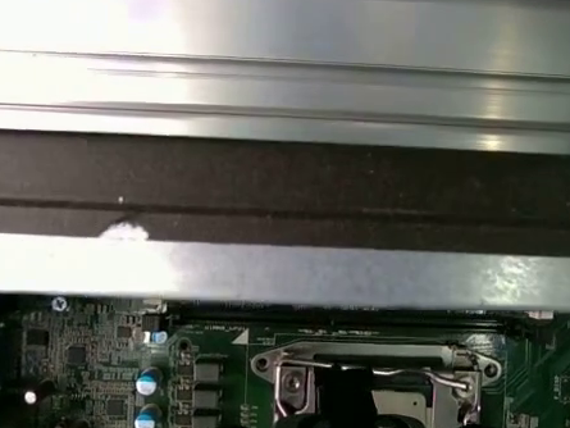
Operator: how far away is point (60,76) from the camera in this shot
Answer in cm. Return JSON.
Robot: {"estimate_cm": 23.9}
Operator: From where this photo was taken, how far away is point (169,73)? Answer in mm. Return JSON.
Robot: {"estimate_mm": 237}
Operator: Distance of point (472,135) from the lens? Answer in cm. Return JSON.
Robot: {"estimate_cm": 23.5}
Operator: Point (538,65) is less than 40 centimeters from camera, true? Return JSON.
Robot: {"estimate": true}
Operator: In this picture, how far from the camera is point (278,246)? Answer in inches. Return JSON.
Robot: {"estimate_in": 2.3}
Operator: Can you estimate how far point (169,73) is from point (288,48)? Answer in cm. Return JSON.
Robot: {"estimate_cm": 5.7}
